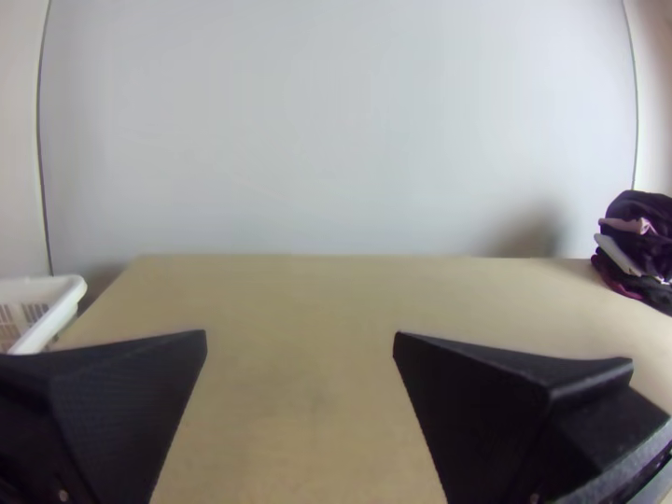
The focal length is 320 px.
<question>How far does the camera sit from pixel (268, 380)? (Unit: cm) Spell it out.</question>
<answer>twenty-six centimetres</answer>
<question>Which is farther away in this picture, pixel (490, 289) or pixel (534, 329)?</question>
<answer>pixel (490, 289)</answer>
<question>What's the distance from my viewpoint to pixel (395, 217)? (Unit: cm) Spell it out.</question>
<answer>seventy centimetres</answer>
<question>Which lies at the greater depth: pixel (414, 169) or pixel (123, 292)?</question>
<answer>pixel (414, 169)</answer>
